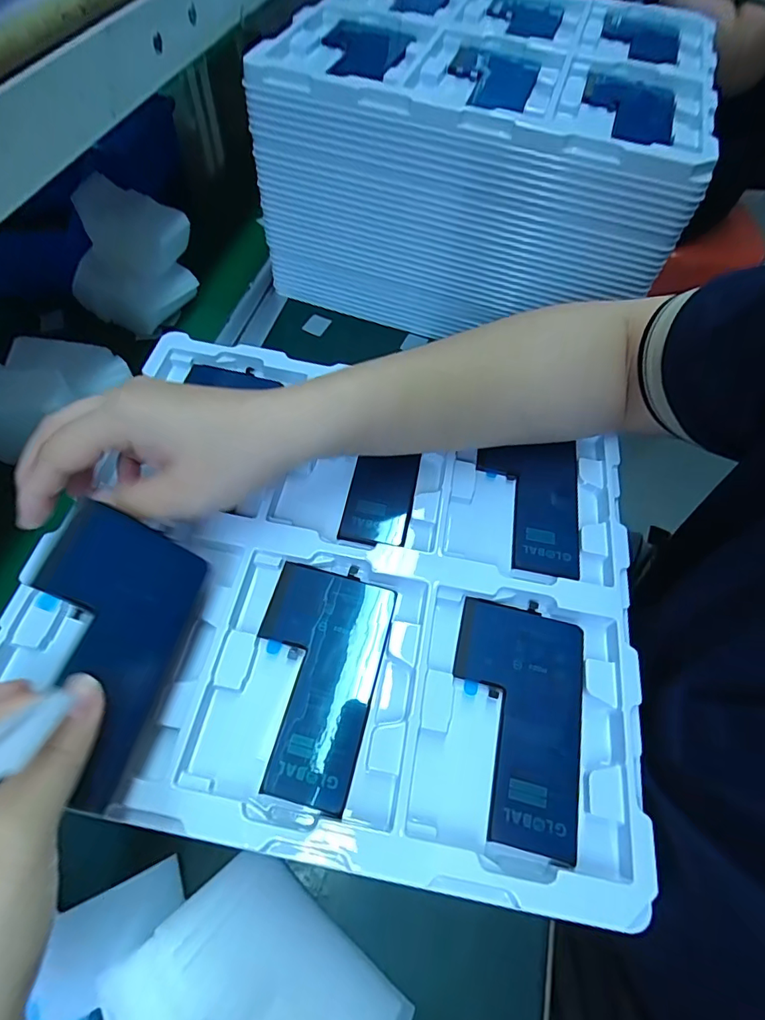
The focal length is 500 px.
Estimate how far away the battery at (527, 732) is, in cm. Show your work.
Edges: (520, 609), (512, 847)
Actual size: about 11.7 cm
Size in the image = sqrt((520 - 512)^2 + (847 - 609)^2) = 238 px
Depth = focal length * actual size / size in the image = 500 * 11.7 / 238 = 24.6 cm
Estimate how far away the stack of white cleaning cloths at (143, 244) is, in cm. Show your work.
Edges: (138, 192), (138, 337)
Actual size: about 12.5 cm
Size in the image = 337 - 192 = 145 px
Depth = focal length * actual size / size in the image = 500 * 12.5 / 145 = 43.1 cm
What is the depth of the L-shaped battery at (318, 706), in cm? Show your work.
Edges: (336, 573), (280, 799)
Actual size: about 11.7 cm
Size in the image = sqrt((336 - 280)^2 + (799 - 573)^2) = 233 px
Depth = focal length * actual size / size in the image = 500 * 11.7 / 233 = 25.1 cm
